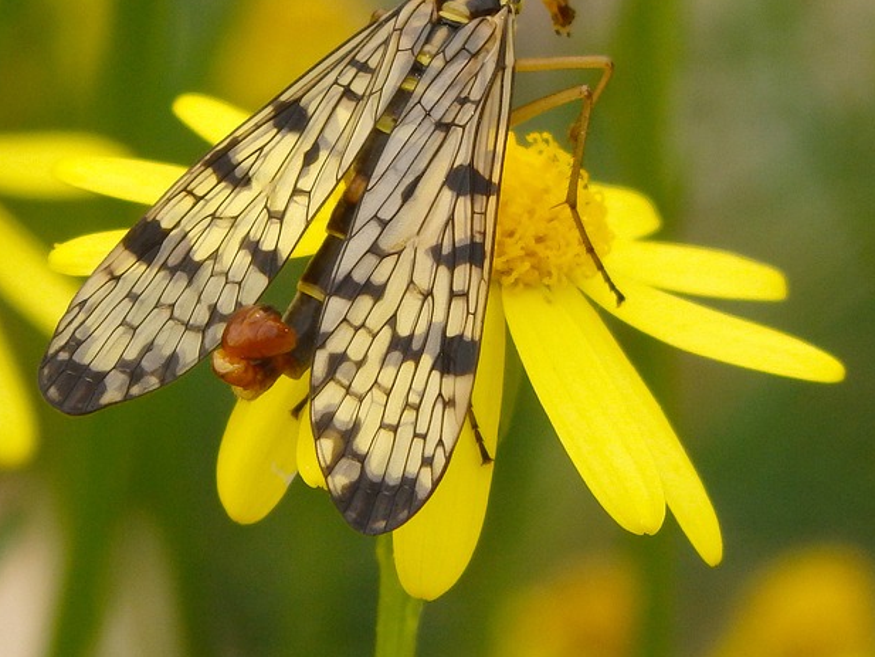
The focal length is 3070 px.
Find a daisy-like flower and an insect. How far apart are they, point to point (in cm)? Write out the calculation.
Daisy-like flower: pixel (548, 346), depth ≈ 8.3 cm
Insect: pixel (373, 246), depth ≈ 8.5 cm
Offset in the image plane ≈ 0.5 cm
Depth offset = 8.5 - 8.3 = 0.2 cm
Straight-line distance = sqrt(offset in the image plane^2 + depth offset^2) = sqrt(0.5^2 + 0.2^2) = 0.5 cm
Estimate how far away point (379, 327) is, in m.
0.081
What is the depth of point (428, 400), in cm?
7.8
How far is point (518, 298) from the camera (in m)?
0.085
